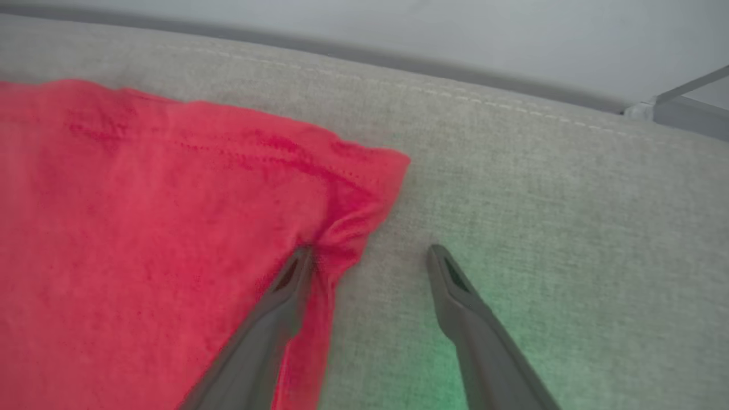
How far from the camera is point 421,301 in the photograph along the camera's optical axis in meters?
0.113

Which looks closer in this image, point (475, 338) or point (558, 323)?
point (475, 338)

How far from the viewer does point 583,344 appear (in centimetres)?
11.1

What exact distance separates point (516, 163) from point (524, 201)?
0.018m

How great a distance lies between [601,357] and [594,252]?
4.3cm

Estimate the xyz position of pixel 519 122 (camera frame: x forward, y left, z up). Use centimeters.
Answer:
(13.2, -7.4, 3.9)

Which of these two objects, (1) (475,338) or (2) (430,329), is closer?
(1) (475,338)

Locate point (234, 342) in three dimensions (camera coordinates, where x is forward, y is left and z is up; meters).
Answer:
(0.064, 0.030, -0.032)

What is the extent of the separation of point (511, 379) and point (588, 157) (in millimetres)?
117

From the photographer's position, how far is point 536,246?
0.394 ft

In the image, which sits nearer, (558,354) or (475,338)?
(475,338)

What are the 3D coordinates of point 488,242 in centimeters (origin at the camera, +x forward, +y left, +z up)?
(12.0, -5.4, -1.7)

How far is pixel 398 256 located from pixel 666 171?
13.3cm

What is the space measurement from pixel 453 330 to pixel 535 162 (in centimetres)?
9.2

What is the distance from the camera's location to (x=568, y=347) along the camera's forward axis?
0.362ft

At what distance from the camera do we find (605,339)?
0.111m

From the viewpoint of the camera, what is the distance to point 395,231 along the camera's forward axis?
0.120 meters

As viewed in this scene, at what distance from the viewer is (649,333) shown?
11.2cm

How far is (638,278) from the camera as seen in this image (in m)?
0.118

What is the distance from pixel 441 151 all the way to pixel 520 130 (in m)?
0.041

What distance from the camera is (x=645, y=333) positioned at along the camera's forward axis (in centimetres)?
11.2
